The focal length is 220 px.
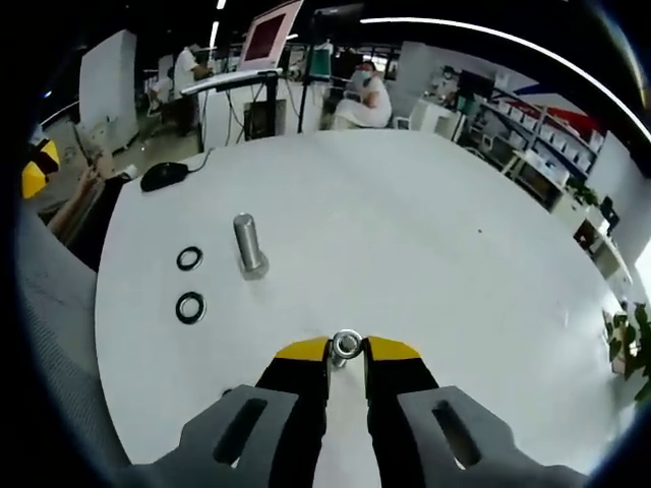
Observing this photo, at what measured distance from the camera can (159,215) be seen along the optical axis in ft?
0.804

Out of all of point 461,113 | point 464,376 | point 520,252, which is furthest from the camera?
point 461,113

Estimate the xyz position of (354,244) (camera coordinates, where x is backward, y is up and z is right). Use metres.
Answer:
(-0.260, -0.003, 0.018)

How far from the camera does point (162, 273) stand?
183mm

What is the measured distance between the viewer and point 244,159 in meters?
0.386

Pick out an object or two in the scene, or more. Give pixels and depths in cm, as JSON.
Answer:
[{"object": "small silver washer", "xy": [347, 344], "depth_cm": 11.8}, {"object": "round white table", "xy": [427, 234], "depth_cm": 29.6}]

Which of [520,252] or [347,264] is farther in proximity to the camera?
[520,252]

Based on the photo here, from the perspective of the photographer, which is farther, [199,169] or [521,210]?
[521,210]

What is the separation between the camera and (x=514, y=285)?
248mm

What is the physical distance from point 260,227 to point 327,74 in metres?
1.646

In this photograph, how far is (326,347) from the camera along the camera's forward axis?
9.5 cm

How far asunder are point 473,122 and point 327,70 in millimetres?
4144

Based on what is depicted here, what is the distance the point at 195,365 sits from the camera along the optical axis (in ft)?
0.430

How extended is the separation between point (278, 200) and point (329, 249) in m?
0.115

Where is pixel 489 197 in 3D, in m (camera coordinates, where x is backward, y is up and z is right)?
(-0.450, 0.116, 0.389)

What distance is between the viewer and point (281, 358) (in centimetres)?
7.9

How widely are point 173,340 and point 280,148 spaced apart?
1.385ft

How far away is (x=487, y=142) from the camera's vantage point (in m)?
3.321
